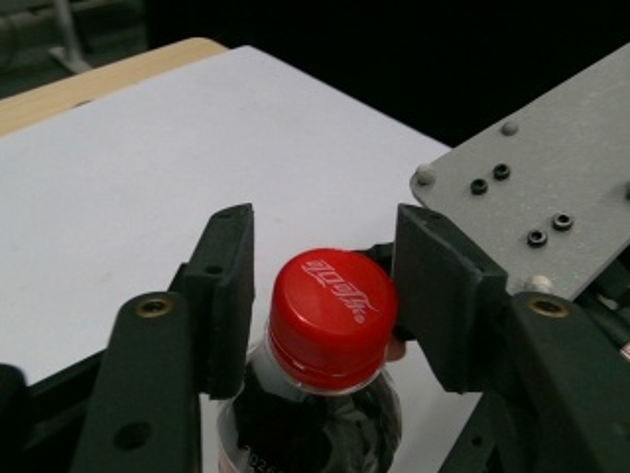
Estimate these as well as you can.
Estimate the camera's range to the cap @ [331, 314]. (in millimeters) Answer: Estimated at 101 mm.
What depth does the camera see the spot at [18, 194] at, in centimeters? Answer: Roughly 36.5 cm.
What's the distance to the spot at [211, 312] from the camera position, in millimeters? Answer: Looks like 79 mm.
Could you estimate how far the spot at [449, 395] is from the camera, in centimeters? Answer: About 31.4 cm.
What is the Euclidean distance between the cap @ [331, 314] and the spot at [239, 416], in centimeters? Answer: About 5.2 cm.
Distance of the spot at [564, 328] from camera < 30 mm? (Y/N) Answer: N
